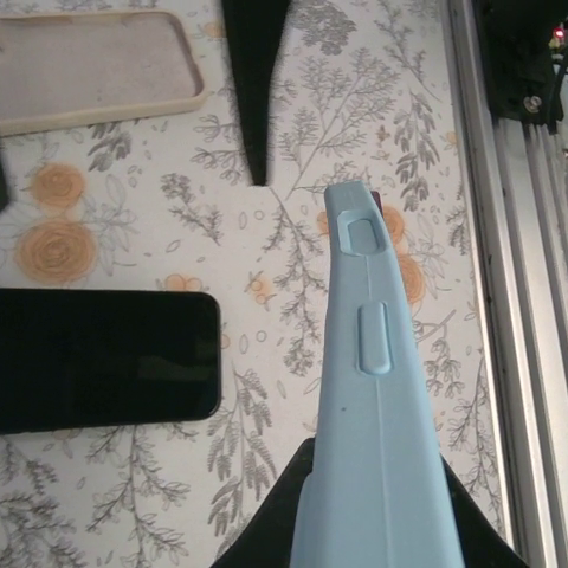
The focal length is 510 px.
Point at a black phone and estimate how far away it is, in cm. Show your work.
Position in the image: (18, 360)
Edges: (52, 290), (52, 428)
Apparent size = 428 - 290 = 138 px
True size ≈ 7.0 cm
Depth = focal length × true size / apparent size = 510 × 7.0 / 138 = 25.9 cm
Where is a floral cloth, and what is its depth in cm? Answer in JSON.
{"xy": [136, 213], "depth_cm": 30.2}
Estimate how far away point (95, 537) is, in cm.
24.3
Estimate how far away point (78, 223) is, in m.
0.29
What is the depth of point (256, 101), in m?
0.13
